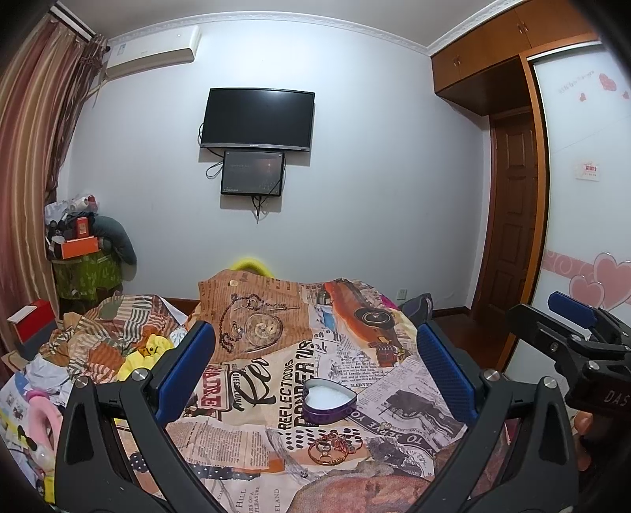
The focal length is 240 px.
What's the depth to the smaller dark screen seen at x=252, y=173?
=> 1.45 m.
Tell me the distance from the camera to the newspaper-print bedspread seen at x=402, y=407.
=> 0.37 m.
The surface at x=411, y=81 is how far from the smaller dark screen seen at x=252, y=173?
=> 1.54 m.
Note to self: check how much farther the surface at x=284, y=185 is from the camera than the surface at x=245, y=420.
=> 1.24 m.
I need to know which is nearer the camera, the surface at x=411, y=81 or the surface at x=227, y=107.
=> The surface at x=227, y=107.
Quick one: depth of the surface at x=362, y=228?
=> 1.75 m.
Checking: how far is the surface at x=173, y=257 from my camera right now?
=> 1.52 m.
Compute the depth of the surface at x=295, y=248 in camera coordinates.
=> 1.68 m.
